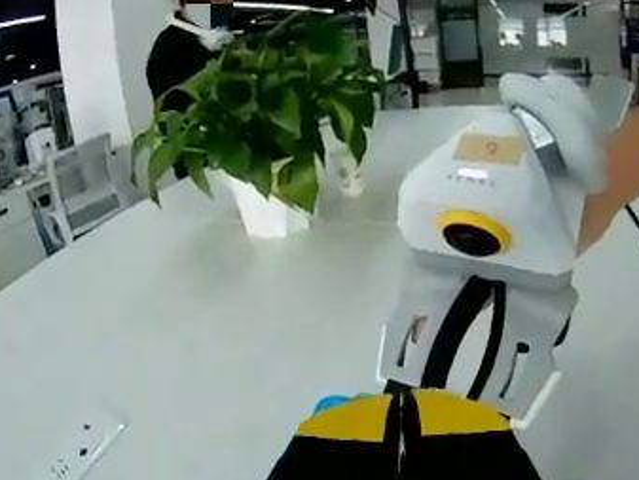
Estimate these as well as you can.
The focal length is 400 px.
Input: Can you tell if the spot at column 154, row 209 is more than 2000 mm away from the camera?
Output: Nope
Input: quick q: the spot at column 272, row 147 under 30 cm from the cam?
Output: Nope
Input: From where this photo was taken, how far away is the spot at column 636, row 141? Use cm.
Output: The z-distance from the camera to the spot at column 636, row 141 is 17.4 cm.
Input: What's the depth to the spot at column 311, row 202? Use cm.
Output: Along the camera's viewing axis, the spot at column 311, row 202 is 54.9 cm out.
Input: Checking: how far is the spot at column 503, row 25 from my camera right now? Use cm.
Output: The depth of the spot at column 503, row 25 is 458.7 cm.
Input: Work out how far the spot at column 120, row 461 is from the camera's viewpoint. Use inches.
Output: The distance between the lens and the spot at column 120, row 461 is 11.2 in.
